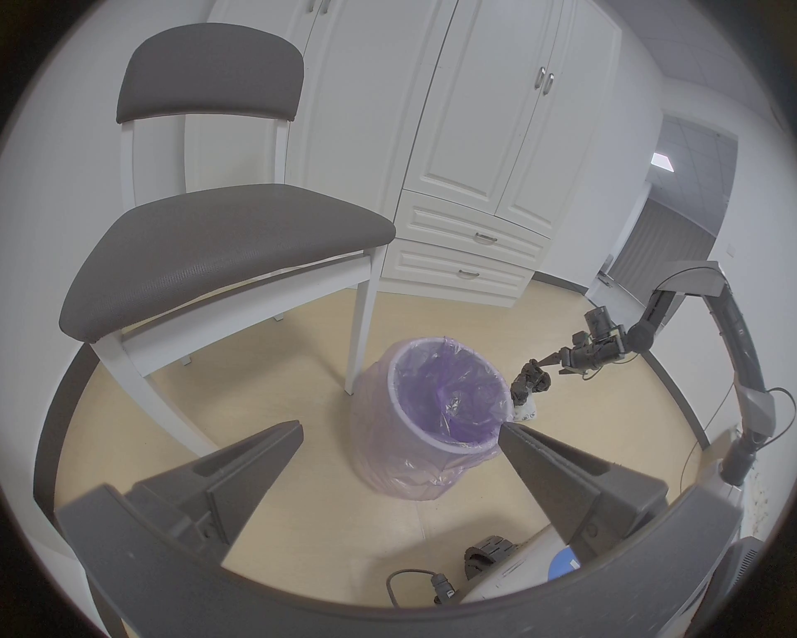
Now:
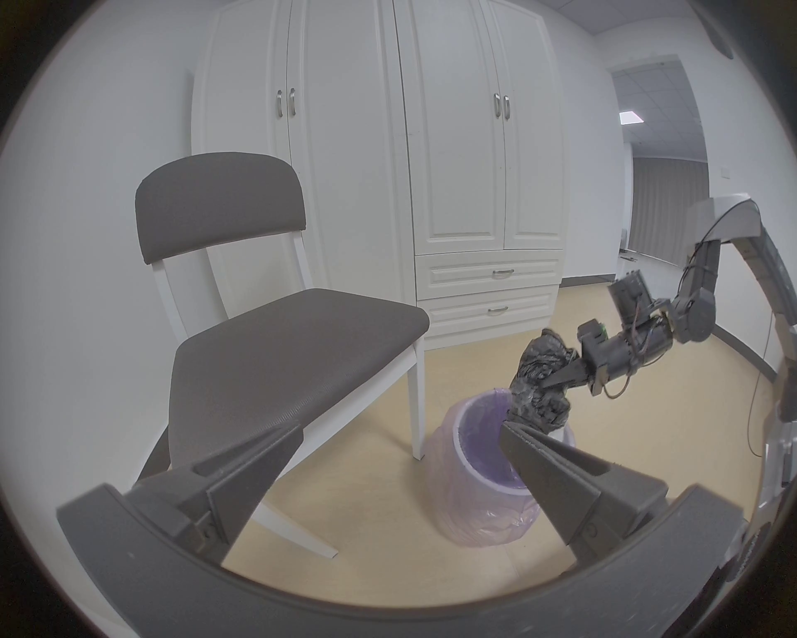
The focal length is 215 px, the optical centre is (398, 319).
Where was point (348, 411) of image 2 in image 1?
[274, 301]
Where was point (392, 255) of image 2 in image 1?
[379, 180]
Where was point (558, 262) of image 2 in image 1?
[541, 250]
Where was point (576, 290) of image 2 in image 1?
[547, 287]
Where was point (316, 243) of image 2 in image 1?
[301, 145]
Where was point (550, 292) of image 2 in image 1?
[524, 275]
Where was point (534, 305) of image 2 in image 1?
[504, 282]
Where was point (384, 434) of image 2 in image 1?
[320, 361]
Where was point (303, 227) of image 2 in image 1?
[291, 117]
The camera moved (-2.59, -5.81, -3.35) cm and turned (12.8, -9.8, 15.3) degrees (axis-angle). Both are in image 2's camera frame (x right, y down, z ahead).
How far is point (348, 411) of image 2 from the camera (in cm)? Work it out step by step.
Match in image 1: (274, 301)
Lens distortion: too large to triangulate
Depth ≈ 26.0 cm
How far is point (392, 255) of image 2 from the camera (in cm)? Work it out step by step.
Match in image 1: (379, 180)
Lens distortion: too large to triangulate
Depth ≈ 78.2 cm
